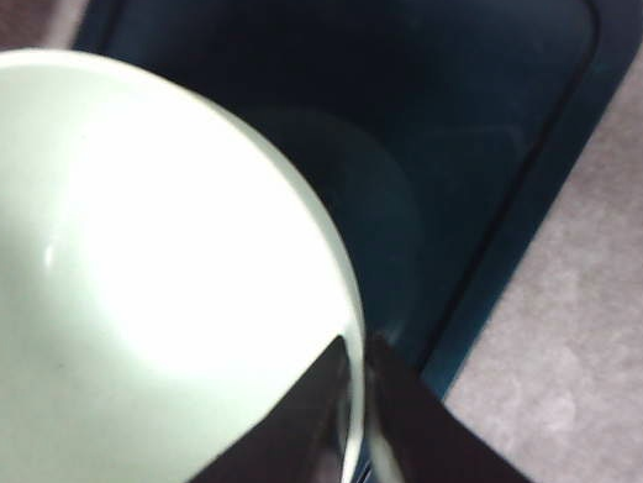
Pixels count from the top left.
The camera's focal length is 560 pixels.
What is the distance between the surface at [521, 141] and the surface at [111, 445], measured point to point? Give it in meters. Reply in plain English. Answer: The surface at [521, 141] and the surface at [111, 445] sit about 0.147 m from each other.
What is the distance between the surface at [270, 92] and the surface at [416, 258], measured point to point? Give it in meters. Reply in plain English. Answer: The surface at [270, 92] and the surface at [416, 258] sit about 0.069 m from each other.
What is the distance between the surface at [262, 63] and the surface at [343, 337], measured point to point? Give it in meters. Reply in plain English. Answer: The surface at [262, 63] and the surface at [343, 337] sit about 0.098 m from each other.
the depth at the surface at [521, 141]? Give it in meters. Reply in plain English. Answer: From where the picture was taken, the surface at [521, 141] is about 0.156 m away.
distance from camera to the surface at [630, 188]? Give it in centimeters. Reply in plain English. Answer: Seen from the camera, the surface at [630, 188] lies at a depth of 15.5 cm.
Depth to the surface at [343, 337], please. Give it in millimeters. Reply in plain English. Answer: In camera coordinates, the surface at [343, 337] has a depth of 114 mm.
